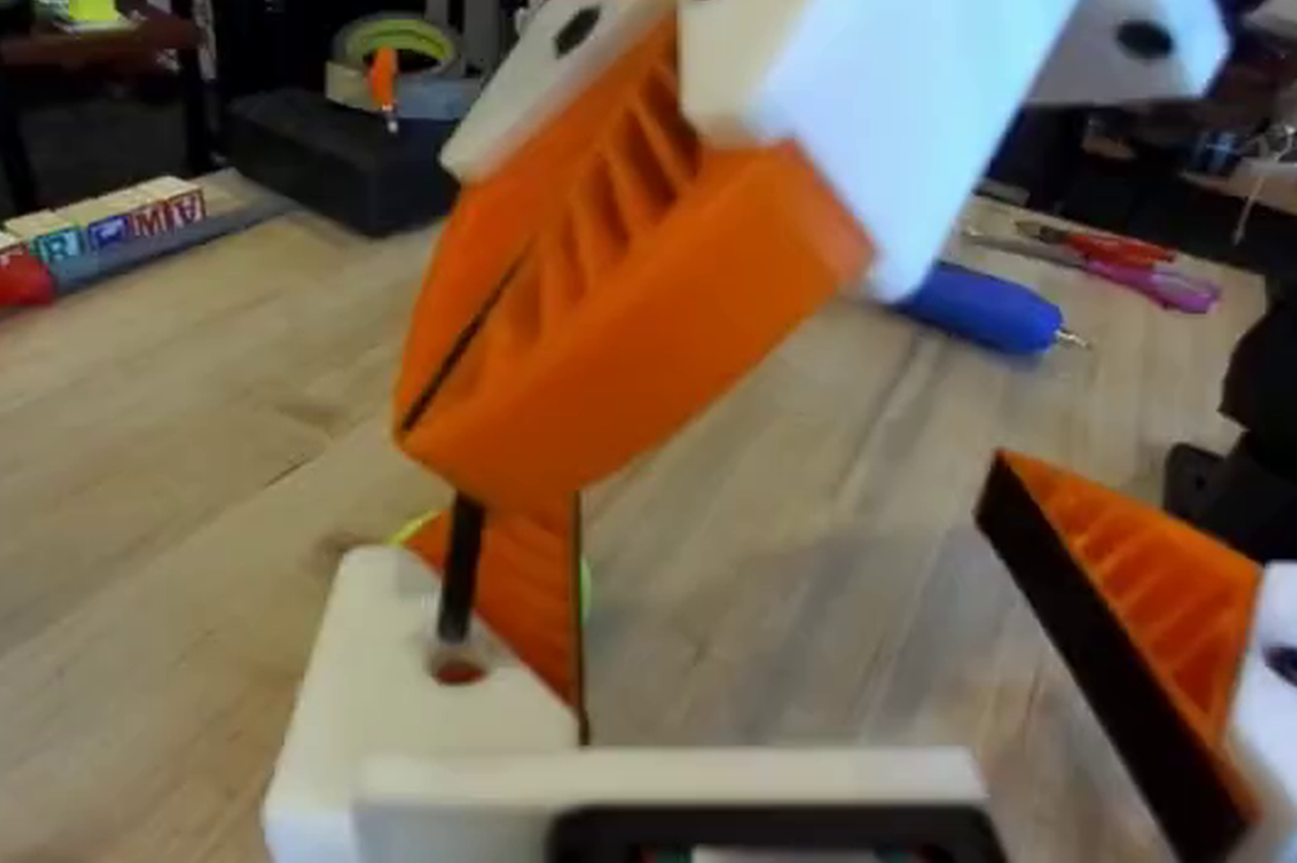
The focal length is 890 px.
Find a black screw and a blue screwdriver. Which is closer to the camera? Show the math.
Black screw: at (574, 30), depth ≈ 16.9 cm
Blue screwdriver: at (979, 307), depth ≈ 60.8 cm
Comparison: 16.9 < 60.8
Closer: black screw
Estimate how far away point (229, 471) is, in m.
0.43
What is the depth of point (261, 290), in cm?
57.2
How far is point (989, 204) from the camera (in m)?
0.87
